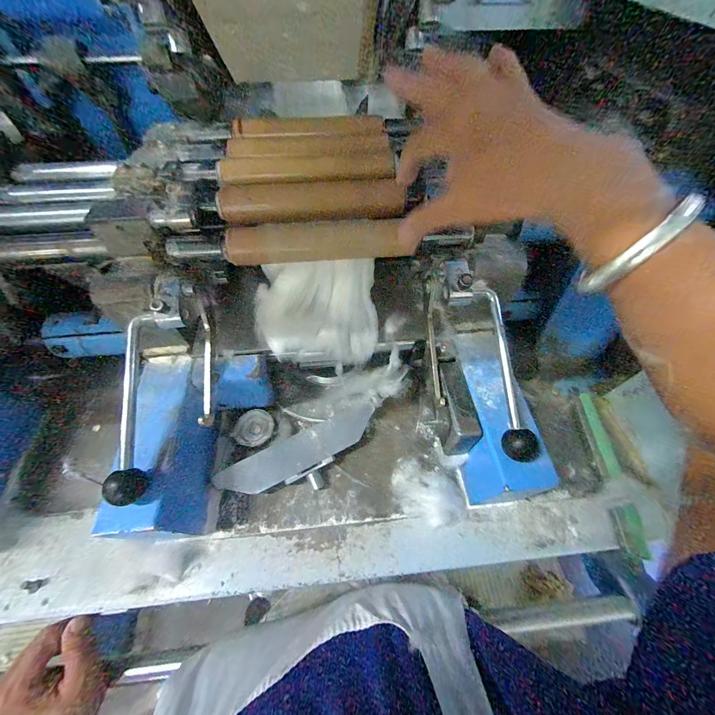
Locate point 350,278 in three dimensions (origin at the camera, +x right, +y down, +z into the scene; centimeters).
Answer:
(-0.7, -8.5, 32.7)

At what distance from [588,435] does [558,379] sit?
7.9cm

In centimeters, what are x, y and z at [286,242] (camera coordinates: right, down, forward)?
(-7.0, -11.3, 30.0)

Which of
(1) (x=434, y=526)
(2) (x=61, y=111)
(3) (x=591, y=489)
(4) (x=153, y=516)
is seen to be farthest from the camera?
(2) (x=61, y=111)

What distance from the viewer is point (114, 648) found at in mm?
319

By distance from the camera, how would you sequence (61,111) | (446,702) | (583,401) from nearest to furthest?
(446,702) < (583,401) < (61,111)

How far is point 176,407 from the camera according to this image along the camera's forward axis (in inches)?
11.88

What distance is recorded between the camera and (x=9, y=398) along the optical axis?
349 mm

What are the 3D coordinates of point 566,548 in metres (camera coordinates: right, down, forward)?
(0.216, 0.198, 0.317)

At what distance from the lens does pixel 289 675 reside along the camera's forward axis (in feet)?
0.749

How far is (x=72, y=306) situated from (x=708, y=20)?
704 millimetres

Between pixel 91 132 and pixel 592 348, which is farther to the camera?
pixel 91 132

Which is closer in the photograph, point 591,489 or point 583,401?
point 591,489

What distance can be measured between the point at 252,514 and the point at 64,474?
0.226 m

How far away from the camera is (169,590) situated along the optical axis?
0.296m

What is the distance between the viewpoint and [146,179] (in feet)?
1.010

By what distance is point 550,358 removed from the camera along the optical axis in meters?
0.418

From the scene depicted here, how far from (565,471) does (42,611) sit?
1.837 feet

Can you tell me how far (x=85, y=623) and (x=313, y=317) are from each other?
1.282 feet

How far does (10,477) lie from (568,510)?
625 millimetres

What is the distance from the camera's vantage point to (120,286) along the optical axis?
0.290 metres

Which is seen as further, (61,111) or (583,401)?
(61,111)

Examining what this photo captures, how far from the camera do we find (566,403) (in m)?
0.404
